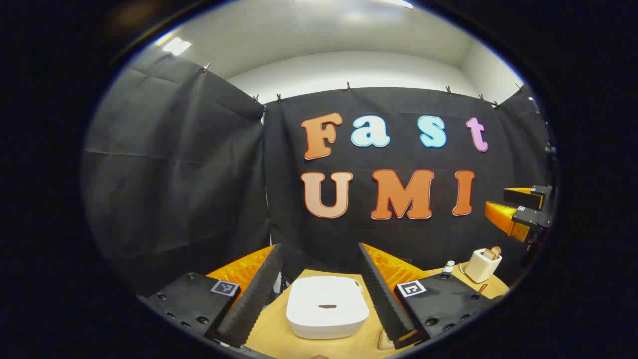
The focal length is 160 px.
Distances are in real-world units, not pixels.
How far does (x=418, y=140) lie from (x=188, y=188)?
117.5 centimetres

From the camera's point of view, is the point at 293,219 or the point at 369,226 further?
the point at 293,219

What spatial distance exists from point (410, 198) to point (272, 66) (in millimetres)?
1984

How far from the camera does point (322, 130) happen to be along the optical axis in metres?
0.983

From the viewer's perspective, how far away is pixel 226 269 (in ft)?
0.286

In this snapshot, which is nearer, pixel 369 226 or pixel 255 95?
pixel 369 226

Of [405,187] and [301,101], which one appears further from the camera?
[301,101]

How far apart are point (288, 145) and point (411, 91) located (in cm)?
96.5

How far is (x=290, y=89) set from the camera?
46.56 inches

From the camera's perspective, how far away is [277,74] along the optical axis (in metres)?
1.266

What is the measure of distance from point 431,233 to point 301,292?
736 millimetres

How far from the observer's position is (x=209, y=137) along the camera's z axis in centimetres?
62.7

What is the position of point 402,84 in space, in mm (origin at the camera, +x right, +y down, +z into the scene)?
(754, -994, 1023)

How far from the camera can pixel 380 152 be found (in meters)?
0.839

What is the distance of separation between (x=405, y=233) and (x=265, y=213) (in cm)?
91.2

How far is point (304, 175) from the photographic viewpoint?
101.8 cm

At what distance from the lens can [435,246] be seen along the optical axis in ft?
2.145

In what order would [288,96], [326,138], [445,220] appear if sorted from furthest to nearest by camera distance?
[288,96]
[326,138]
[445,220]

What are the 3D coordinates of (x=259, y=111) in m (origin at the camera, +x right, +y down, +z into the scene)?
(-0.452, -0.620, 1.060)

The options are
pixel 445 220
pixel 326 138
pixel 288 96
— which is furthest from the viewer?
pixel 288 96

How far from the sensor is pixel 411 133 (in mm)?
765

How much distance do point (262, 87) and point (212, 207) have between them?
1.426m

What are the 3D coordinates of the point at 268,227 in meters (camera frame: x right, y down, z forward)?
(-0.363, 0.371, 1.074)
